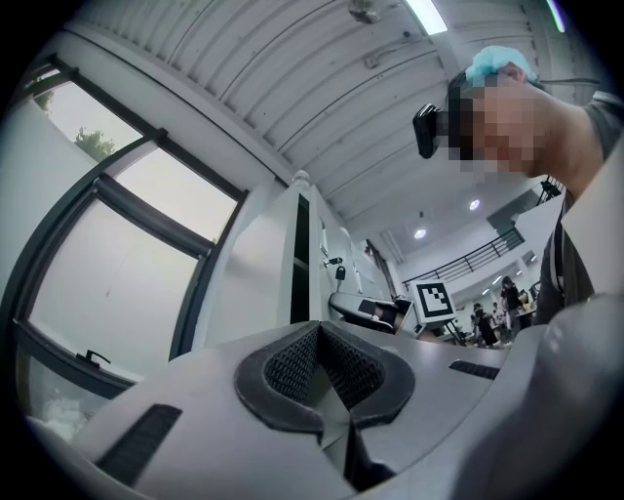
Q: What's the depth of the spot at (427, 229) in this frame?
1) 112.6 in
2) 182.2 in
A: 2)
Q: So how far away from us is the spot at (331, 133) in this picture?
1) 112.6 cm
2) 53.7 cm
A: 1)
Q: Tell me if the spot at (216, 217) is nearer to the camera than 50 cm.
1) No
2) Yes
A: 1)
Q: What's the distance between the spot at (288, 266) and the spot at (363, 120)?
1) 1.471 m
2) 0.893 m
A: 1)
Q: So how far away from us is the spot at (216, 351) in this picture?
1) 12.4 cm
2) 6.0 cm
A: 2)
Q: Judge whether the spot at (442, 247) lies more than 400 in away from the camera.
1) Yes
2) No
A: 2)
